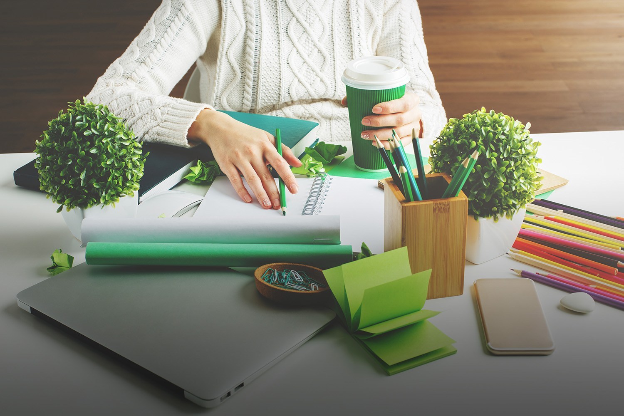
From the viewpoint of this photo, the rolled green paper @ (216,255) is 95 centimetres away.
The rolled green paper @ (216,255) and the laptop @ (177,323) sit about 10 centimetres from each other.
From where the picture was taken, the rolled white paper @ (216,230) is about 98 centimetres away.
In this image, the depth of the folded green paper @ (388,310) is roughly 88 centimetres.
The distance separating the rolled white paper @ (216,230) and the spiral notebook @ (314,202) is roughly 18 centimetres.
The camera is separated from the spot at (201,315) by 89 centimetres.
